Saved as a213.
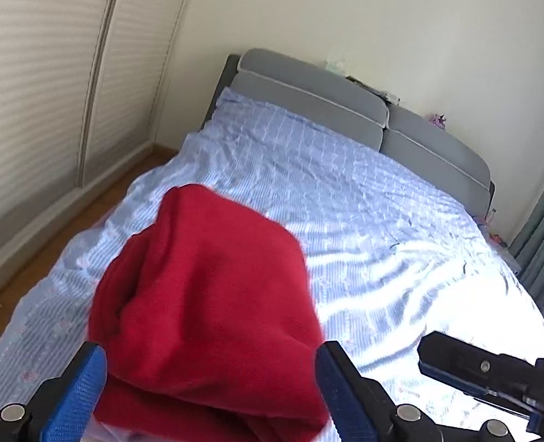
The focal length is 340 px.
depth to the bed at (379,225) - 105.9 centimeters
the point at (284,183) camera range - 106.3 centimeters
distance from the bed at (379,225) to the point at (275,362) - 93.9 centimeters
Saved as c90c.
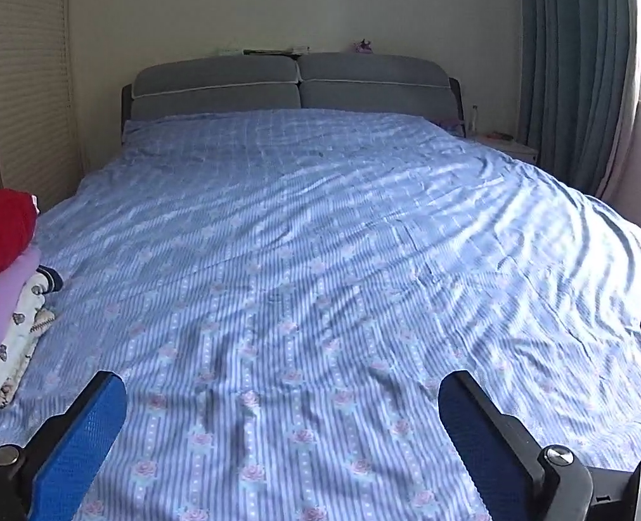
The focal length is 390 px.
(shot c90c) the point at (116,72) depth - 192.8 centimeters
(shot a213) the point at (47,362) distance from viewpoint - 26.4 centimeters
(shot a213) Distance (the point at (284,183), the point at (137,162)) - 129.0 centimeters
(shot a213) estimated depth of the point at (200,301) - 20.9 centimeters
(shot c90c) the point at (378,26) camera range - 207.6 centimeters
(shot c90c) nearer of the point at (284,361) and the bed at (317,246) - the point at (284,361)
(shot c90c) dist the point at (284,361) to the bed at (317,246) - 27.4 centimeters
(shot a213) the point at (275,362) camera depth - 19.0 centimeters
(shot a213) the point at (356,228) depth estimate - 95.4 centimeters
